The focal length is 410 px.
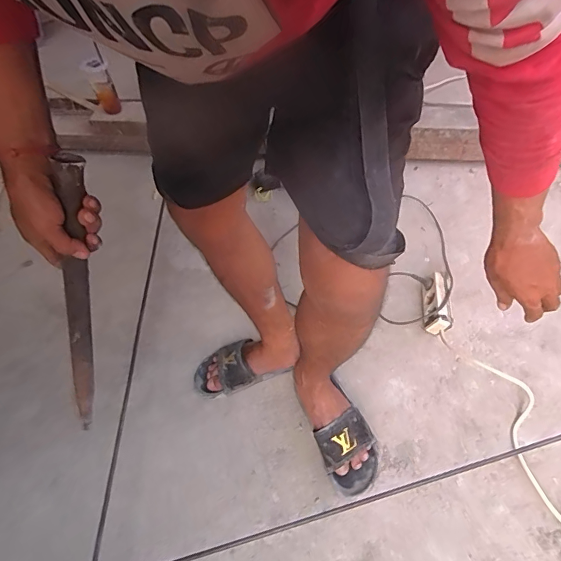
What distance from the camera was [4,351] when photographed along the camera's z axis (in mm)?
1309

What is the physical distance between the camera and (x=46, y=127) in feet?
1.471

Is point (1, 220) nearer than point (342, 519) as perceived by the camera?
No

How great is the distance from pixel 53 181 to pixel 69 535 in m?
0.689

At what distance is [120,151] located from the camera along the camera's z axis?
1354 millimetres

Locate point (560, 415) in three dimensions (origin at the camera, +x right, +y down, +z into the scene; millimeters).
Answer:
(592, 285, 824)

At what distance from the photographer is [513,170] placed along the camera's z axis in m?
0.387

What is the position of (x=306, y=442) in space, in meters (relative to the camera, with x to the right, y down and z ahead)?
(0.055, 0.341, 0.846)

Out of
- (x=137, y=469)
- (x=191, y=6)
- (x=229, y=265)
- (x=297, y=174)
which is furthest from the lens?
(x=137, y=469)

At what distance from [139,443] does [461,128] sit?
1229 millimetres

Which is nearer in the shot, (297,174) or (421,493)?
(297,174)

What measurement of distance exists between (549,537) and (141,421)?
838mm

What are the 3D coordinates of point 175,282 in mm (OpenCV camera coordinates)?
(-280, 7, 1127)

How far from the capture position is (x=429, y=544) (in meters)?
0.708

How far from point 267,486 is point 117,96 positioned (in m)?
1.246

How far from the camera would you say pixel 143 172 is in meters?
1.364

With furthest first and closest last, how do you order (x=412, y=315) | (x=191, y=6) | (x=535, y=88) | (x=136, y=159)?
(x=136, y=159) → (x=412, y=315) → (x=535, y=88) → (x=191, y=6)

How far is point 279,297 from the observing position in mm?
832

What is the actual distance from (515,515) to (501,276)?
505 mm

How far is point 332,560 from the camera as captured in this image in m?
0.700

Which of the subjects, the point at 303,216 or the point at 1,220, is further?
the point at 1,220

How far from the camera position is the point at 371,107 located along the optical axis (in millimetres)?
366

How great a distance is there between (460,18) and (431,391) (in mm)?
799
